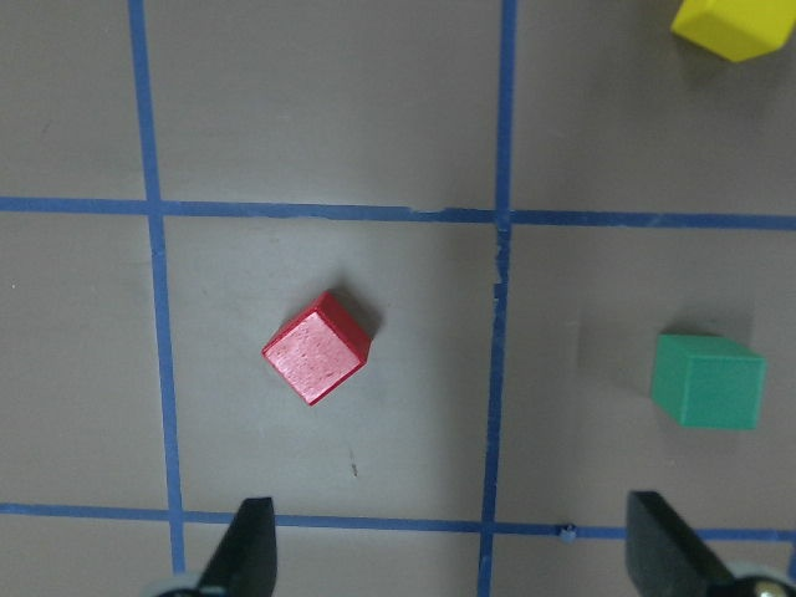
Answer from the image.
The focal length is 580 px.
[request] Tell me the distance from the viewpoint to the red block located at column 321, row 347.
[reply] 36.5 cm
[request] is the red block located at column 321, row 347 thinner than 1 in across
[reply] No
